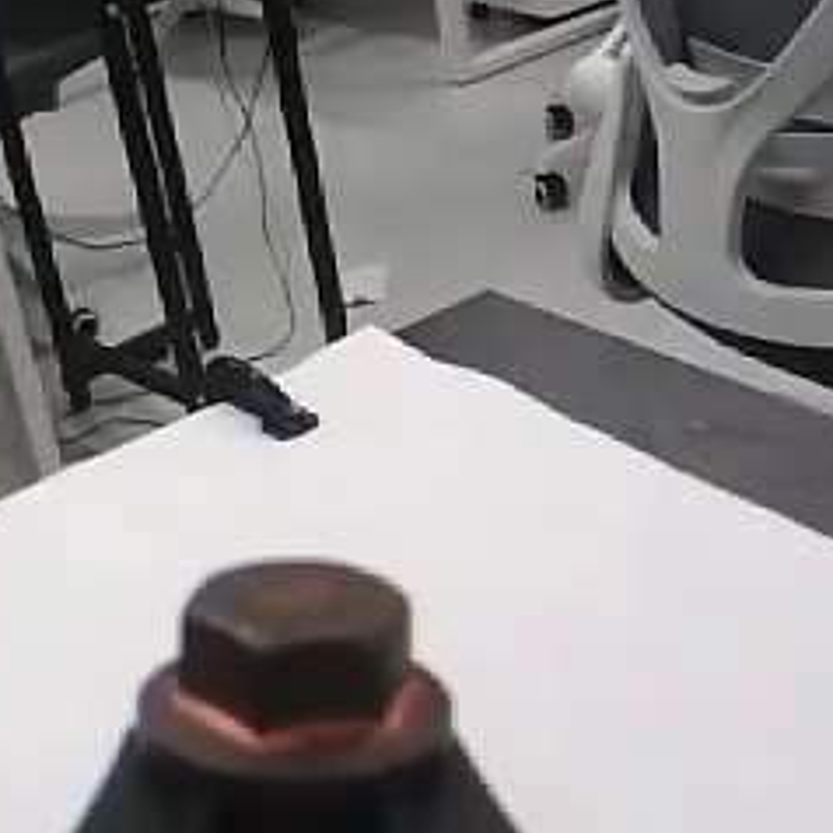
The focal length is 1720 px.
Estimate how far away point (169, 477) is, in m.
0.73
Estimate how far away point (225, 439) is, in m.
0.75
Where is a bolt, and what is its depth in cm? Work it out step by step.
Pixel: (285, 642)
Opposite edges: (183, 649), (411, 649)
Size in pixels = 411 − 183 = 228 px
Actual size ≈ 1.4 cm
Depth = focal length × actual size ÷ size in pixels = 1720 × 1.4 ÷ 228 = 10.6 cm
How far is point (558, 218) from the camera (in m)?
2.81
